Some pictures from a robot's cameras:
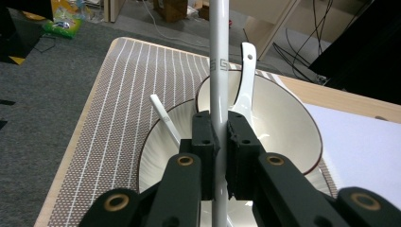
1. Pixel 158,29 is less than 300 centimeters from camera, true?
yes
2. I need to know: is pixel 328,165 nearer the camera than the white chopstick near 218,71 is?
no
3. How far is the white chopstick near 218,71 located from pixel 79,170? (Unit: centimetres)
15.3
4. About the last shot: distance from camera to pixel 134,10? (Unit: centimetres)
168.3
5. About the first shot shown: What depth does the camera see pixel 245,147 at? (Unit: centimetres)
7.7
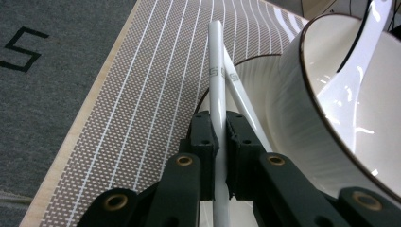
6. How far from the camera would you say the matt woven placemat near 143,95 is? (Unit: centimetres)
14.0
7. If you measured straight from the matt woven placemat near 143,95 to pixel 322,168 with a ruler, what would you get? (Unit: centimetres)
11.1
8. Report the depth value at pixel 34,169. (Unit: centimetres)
64.1
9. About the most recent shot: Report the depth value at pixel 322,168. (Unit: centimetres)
8.4
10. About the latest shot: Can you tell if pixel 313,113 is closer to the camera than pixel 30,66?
yes
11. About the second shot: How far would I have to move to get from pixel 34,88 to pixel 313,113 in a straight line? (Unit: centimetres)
93.0
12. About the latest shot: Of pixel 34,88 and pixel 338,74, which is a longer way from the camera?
pixel 34,88
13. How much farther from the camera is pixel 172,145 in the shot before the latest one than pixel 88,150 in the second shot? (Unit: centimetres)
8.7
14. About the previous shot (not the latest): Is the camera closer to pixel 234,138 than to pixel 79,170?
yes
